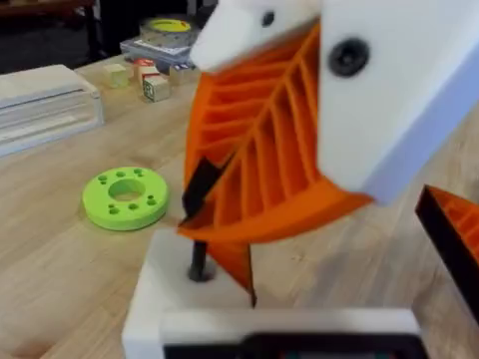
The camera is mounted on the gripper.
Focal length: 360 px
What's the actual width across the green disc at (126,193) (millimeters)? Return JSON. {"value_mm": 86}
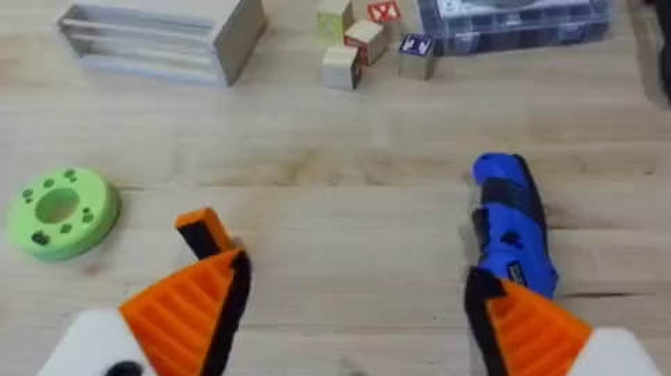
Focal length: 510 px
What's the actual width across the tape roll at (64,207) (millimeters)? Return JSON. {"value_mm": 85}
